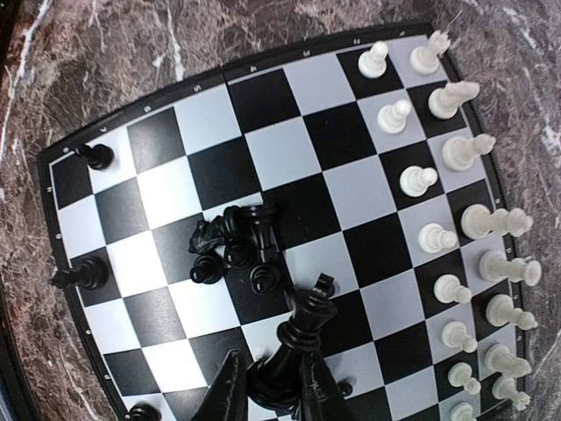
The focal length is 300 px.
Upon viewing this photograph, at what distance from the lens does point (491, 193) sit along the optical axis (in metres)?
0.14

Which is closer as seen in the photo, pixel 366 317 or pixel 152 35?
pixel 366 317

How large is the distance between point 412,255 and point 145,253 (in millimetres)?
143

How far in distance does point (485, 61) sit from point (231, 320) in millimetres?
245

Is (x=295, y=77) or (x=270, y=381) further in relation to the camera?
(x=295, y=77)

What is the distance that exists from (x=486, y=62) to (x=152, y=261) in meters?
0.26

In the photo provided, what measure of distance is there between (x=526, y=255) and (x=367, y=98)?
0.518 feet

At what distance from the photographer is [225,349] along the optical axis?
150mm

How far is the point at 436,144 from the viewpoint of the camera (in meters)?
0.15

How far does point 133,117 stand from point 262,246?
0.11 metres

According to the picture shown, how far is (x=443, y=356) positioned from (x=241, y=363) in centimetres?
13.3

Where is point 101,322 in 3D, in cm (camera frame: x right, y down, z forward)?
(-10.4, 6.7, 15.4)

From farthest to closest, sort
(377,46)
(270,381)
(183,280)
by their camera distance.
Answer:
(183,280)
(377,46)
(270,381)

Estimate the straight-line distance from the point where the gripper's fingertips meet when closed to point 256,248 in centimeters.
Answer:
6.1

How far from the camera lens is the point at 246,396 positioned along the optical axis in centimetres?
6.6

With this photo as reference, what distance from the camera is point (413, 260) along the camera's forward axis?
0.479 feet

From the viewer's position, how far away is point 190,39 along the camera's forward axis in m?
0.17

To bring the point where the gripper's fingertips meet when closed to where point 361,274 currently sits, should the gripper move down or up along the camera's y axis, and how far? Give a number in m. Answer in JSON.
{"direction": "up", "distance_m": 0.020}

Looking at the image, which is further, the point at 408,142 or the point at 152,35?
the point at 152,35

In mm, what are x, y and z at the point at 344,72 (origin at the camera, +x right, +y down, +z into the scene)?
(40, -77, 152)

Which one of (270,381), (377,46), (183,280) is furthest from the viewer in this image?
(183,280)

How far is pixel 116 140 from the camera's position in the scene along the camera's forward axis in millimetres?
158

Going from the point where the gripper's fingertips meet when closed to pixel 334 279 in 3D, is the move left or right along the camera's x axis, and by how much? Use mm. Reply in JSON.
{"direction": "right", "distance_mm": 31}

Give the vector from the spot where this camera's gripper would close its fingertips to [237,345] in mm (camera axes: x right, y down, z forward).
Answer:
(-19, 20, 56)

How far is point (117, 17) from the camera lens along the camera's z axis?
0.18 metres

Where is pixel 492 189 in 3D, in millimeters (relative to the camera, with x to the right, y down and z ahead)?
(130, -13, 145)

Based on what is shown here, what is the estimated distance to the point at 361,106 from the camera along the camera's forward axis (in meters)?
0.15
